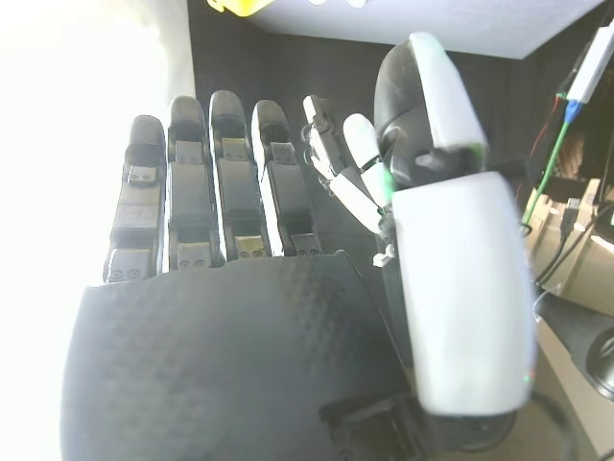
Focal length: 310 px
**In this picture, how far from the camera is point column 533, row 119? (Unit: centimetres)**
~70.8 centimetres

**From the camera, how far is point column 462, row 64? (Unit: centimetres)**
~67.3 centimetres

